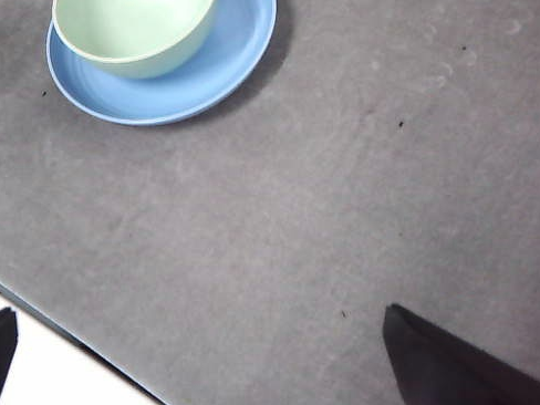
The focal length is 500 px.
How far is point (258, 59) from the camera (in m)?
0.395
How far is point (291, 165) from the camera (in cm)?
37.1
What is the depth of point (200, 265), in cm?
35.6
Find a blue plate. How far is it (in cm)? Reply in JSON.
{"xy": [177, 95], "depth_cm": 40.9}
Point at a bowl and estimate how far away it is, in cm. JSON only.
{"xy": [133, 3], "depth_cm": 44.7}
